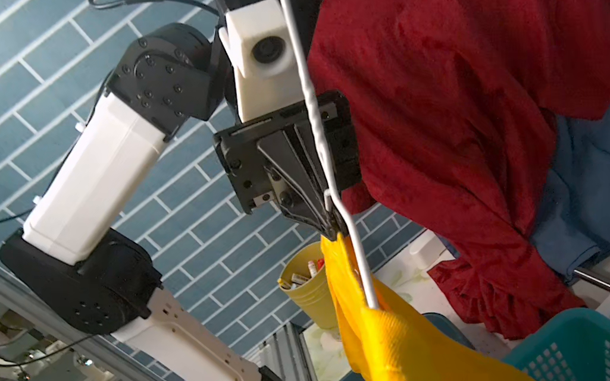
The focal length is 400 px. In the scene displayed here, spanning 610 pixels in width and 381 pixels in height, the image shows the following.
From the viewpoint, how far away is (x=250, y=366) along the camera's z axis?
1.859 ft

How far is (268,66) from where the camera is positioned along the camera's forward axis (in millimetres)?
261

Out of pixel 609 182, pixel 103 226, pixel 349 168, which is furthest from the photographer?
pixel 609 182

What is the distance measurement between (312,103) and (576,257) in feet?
1.501

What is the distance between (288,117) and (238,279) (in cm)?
63.0

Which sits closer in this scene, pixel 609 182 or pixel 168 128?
pixel 168 128

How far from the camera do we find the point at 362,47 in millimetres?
548

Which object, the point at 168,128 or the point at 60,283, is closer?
the point at 168,128

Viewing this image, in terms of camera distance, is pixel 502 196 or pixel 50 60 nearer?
pixel 502 196

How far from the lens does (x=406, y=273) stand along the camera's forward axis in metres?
0.764

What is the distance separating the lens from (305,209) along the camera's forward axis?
0.949 ft

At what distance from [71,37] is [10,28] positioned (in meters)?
0.071

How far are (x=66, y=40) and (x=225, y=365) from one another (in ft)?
1.649

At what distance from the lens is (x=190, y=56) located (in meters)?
0.352

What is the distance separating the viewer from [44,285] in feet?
1.432

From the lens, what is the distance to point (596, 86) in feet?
1.838

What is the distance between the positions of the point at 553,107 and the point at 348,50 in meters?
0.309

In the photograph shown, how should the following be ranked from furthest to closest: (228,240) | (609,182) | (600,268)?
(228,240) > (609,182) > (600,268)

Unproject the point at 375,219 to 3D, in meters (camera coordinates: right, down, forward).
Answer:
(0.159, 0.060, 0.864)

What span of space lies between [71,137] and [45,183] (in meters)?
0.087

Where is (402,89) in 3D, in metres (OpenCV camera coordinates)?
(0.135, -0.123, 0.555)

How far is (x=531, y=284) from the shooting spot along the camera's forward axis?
51.9 cm

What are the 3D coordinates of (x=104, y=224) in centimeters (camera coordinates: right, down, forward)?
(-18.5, 3.5, 42.6)
